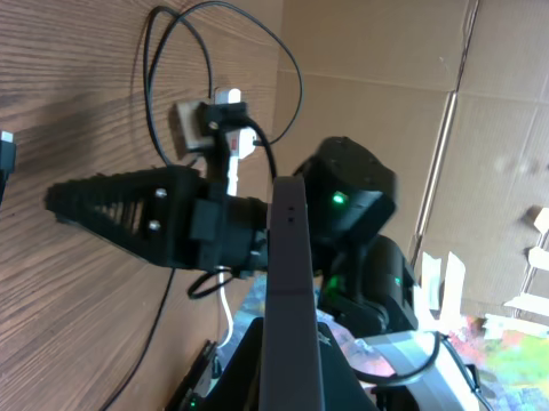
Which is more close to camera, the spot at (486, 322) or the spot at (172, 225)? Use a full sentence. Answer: From the camera's viewpoint, the closer of the spot at (486, 322) and the spot at (172, 225) is the spot at (172, 225).
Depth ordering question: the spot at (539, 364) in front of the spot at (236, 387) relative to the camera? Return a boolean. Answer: False
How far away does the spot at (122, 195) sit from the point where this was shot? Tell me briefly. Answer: The spot at (122, 195) sits 24.2 cm from the camera.
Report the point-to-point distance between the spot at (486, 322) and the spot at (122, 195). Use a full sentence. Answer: A straight line from the spot at (486, 322) to the spot at (122, 195) would be 111.0 cm long.
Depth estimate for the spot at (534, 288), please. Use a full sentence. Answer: The photo places the spot at (534, 288) at a depth of 96.3 cm.
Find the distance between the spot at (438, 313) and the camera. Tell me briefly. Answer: The depth of the spot at (438, 313) is 105.1 cm.
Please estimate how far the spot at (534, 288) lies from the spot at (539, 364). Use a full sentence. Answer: In the real scene, the spot at (534, 288) and the spot at (539, 364) are separated by 25.6 cm, point to point.
